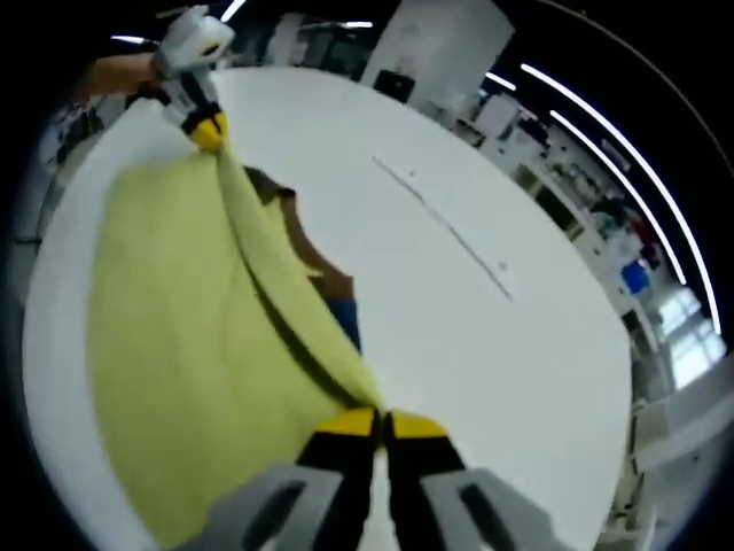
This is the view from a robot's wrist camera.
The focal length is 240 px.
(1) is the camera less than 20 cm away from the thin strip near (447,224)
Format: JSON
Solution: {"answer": false}
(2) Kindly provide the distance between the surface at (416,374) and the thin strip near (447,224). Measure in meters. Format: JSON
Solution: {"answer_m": 0.214}
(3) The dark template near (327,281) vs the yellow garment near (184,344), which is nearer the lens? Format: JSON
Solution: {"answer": "yellow garment"}
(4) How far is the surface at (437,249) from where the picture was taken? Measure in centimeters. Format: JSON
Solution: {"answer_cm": 25.9}
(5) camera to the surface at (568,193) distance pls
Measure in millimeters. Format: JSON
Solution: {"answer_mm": 2348}
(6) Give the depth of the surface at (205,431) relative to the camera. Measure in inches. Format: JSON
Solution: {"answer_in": 3.7}
